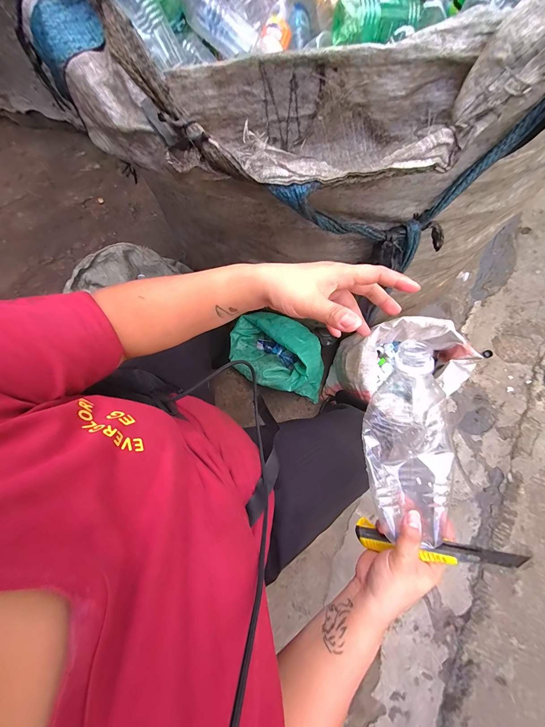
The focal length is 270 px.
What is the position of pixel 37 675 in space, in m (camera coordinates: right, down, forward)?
(-0.111, 0.147, 0.130)

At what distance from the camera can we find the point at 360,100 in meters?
0.376

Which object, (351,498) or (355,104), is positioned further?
(351,498)

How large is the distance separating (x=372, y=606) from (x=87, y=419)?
0.329 meters

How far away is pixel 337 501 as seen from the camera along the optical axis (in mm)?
455

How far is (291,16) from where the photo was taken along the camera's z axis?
519 millimetres

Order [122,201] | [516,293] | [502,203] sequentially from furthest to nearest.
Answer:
[122,201] > [516,293] > [502,203]

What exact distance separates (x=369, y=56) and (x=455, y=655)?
142.8 cm

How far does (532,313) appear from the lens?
1079 millimetres

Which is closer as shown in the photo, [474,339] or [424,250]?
[424,250]

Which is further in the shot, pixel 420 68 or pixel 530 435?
pixel 530 435

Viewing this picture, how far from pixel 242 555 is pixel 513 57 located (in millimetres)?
610

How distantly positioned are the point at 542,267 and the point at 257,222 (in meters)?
1.275

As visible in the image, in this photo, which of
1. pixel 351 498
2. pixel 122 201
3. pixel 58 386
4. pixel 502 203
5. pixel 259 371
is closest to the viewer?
pixel 58 386

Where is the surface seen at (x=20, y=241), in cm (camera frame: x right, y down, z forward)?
(-115.0, -55.7, 125.2)

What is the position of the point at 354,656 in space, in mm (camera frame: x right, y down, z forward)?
(82, 293, 274)

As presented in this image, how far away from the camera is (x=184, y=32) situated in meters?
0.550

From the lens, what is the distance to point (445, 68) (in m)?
0.355

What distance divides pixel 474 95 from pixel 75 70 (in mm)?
548

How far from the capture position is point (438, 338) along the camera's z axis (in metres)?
0.813

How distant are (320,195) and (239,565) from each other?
51.9 centimetres

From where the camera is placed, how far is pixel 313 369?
866mm

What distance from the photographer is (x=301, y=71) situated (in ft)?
1.183
